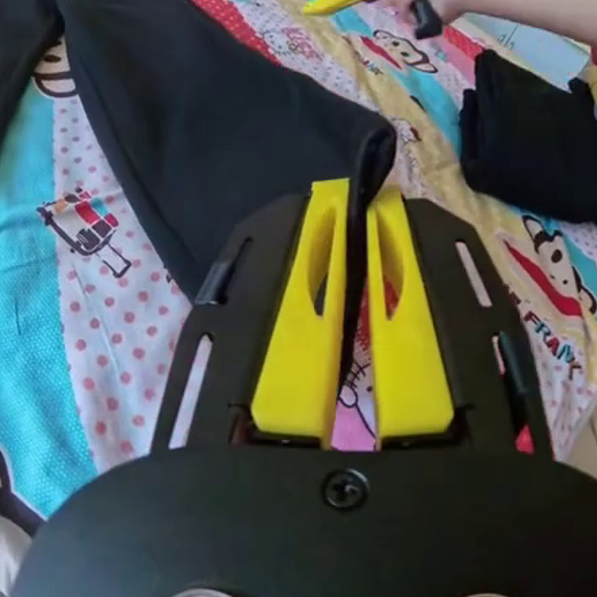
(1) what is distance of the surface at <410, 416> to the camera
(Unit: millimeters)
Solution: 69 mm
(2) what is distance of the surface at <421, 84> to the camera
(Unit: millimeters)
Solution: 699 mm
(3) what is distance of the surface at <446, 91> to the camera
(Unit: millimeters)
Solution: 704 mm
